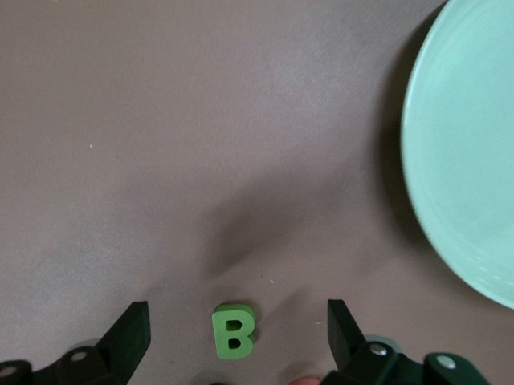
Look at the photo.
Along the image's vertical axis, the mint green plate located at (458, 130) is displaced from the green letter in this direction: up.
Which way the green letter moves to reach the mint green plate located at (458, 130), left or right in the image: right.
